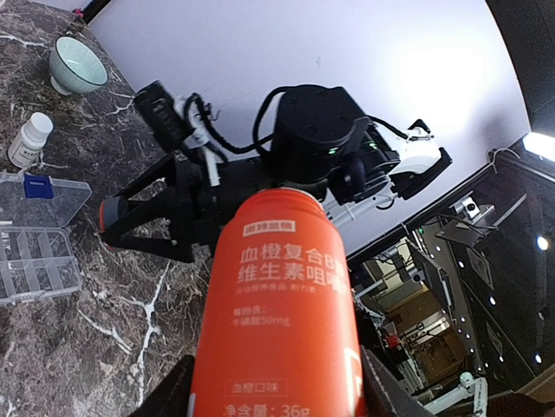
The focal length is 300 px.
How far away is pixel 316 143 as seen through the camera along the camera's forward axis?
19.6 cm

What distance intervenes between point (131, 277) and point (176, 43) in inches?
23.13

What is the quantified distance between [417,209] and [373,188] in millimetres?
599

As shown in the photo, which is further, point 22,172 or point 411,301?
point 411,301

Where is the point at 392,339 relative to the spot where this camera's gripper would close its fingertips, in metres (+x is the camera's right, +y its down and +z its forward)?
(1.605, 1.643, 3.354)

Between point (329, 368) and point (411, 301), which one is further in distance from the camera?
point (411, 301)

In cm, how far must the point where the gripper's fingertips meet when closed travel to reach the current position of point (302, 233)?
4.7

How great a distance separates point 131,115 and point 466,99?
848mm

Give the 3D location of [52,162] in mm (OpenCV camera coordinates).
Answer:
(-268, -58, 295)

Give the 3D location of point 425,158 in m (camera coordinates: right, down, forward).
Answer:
(0.228, -0.076, 0.394)

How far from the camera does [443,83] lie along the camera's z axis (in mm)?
654

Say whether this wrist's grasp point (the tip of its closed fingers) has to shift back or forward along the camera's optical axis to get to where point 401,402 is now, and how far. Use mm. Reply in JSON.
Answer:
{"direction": "back", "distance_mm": 33}

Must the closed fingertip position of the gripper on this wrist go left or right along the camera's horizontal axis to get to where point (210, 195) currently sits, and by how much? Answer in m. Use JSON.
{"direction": "left", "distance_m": 0.048}

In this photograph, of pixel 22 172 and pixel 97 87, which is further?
pixel 97 87

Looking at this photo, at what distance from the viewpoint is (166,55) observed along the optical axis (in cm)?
64.8

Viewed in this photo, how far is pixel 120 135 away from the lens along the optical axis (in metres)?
0.470

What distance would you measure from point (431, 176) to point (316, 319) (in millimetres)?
456

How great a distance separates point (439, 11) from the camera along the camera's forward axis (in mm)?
573

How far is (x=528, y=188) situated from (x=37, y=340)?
3.160 ft

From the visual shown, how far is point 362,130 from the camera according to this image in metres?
0.224

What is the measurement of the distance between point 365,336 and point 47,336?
3.727 m

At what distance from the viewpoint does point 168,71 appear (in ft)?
2.179

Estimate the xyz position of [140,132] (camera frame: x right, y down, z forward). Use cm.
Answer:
(-25.9, -15.4, 54.1)

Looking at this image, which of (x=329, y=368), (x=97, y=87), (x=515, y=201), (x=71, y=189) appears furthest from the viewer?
(x=515, y=201)

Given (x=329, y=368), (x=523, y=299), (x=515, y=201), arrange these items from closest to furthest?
(x=329, y=368), (x=515, y=201), (x=523, y=299)

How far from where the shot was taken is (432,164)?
429 mm

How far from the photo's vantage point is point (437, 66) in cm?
63.5
